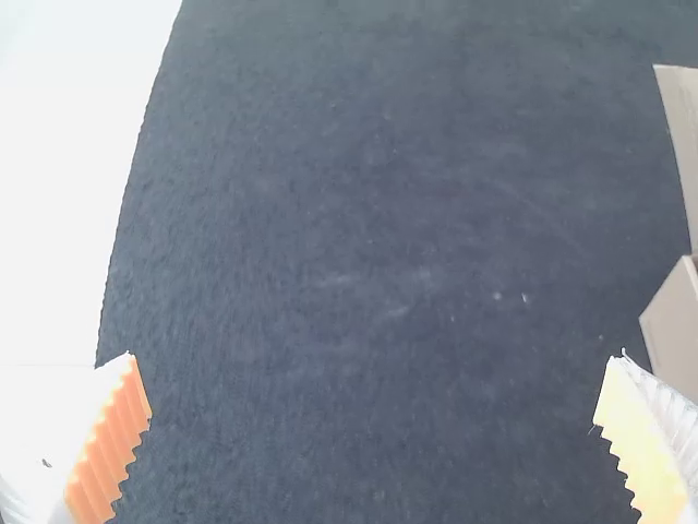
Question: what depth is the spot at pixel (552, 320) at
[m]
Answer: 0.398

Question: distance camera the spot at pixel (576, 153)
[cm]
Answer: 47.5

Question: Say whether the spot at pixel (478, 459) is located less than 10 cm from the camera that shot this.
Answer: No

